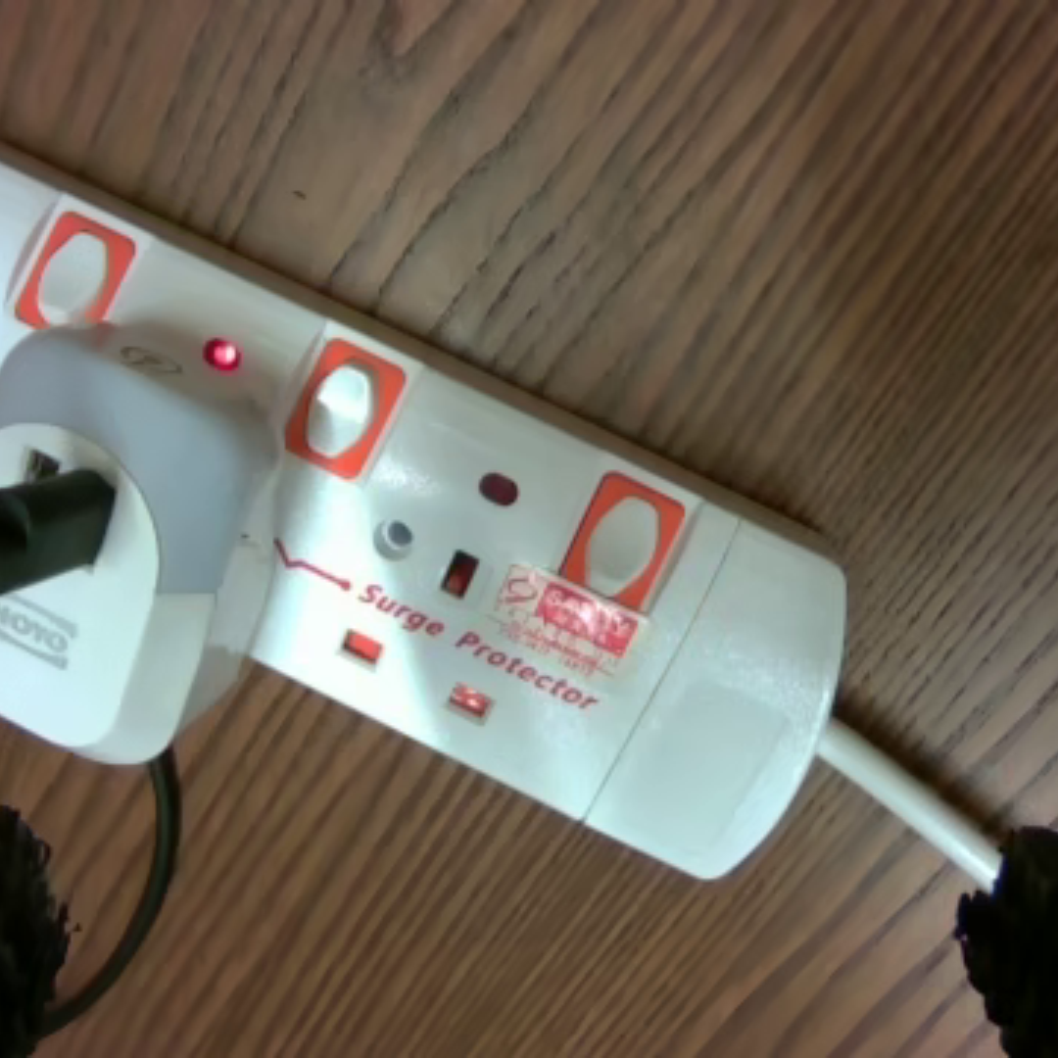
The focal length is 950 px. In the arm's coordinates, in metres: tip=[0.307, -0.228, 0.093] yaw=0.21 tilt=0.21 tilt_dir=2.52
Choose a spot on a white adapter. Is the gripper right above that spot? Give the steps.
White adapter: at (89, 574)
Where the gripper would land: (598, 605)
Error right in the picture ≈ -0.075 m
Error up in the picture ≈ 0.012 m
Picture right, in the arm's axes = (cos(yaw), sin(yaw)) = (cos(0.21), sin(0.21)) = (0.978, 0.208)
Picture up, in the arm's axes = (-sin(yaw), cos(yaw)) = (-0.208, 0.978)
Move = error right × picture right + error up × picture up = -0.075 × (0.978, 0.208) + 0.012 × (-0.208, 0.978) = (-0.076, -0.004) m
Target = tip + move = (0.307, -0.228) + (-0.076, -0.004) = (0.231, -0.232) m
Length of the move = √((-0.076)² + (-0.004)²) = 0.076 m
Lined up (within 0.02 m)? 0.076 ≥ 0.02, so no
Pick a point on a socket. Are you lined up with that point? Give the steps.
Socket: at (489, 559)
Where the gripper would land: (598, 605)
Error right in the picture ≈ -0.019 m
Error up in the picture ≈ 0.007 m
Picture right, in the arm's axes = (cos(yaw), sin(yaw)) = (cos(0.21), sin(0.21)) = (0.978, 0.208)
Picture up, in the arm's axes = (-sin(yaw), cos(yaw)) = (-0.208, 0.978)
Move = error right × picture right + error up × picture up = -0.019 × (0.978, 0.208) + 0.007 × (-0.208, 0.978) = (-0.020, 0.003) m
Target = tip + move = (0.307, -0.228) + (-0.020, 0.003) = (0.287, -0.225) m
Length of the move = √((-0.020)² + 0.003²) = 0.02022 m
Lined up (within 0.02 m)? 0.02022 ≥ 0.02, so no
